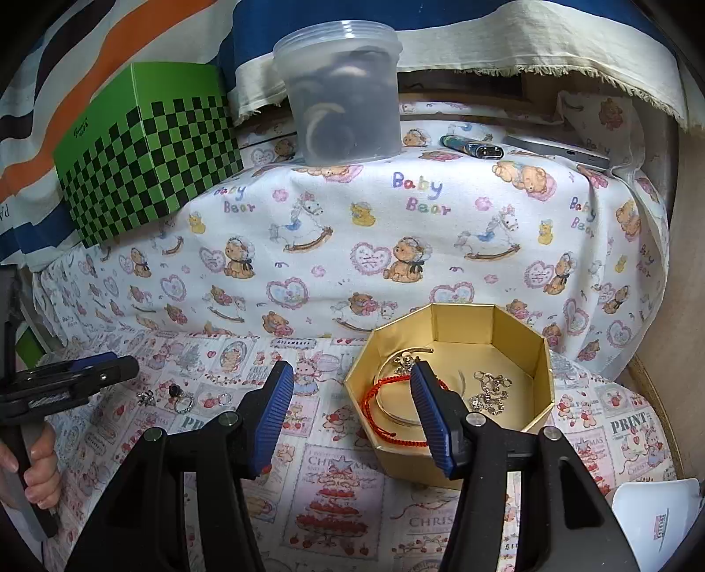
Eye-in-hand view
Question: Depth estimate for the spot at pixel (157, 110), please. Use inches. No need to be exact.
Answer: About 5 inches

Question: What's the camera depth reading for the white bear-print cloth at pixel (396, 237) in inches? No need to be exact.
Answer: About 7 inches

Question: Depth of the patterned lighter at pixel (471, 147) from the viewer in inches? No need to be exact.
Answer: About 6 inches

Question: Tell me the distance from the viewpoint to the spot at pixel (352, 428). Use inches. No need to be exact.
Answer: About 7 inches

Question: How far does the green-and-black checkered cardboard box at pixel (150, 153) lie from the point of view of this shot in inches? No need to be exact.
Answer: About 5 inches

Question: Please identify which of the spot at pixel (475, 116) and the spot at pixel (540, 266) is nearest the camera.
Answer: The spot at pixel (540, 266)

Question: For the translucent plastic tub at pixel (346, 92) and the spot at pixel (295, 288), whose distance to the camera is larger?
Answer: The spot at pixel (295, 288)

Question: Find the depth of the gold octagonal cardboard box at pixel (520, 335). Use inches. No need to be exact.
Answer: About 6 inches

